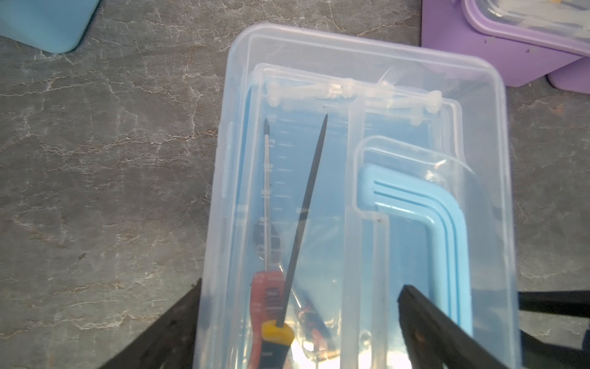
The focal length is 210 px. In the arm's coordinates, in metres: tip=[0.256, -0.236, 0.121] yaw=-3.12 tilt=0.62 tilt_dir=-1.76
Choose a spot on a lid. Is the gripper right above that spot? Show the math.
Lid: at (496, 16)
Spot straight below the gripper: (279, 253)
Gap right in the image ≈ 0.176 m
Gap up in the image ≈ 0.192 m
Image right, in the arm's axes = (cos(yaw), sin(yaw)) = (cos(-3.12), sin(-3.12)) = (-1.000, -0.022)
Image up, in the arm's axes = (-sin(yaw), cos(yaw)) = (0.022, -1.000)
Move = gap right × image right + gap up × image up = 0.176 × (-1.000, -0.022) + 0.192 × (0.022, -1.000) = (-0.172, -0.196) m
New position = tip + move = (0.256, -0.236) + (-0.172, -0.196) = (0.084, -0.432) m
Length of the move = √((-0.172)² + (-0.196)²) = 0.261 m
Lined up (within 0.02 m)? 0.261 ≥ 0.02, so no
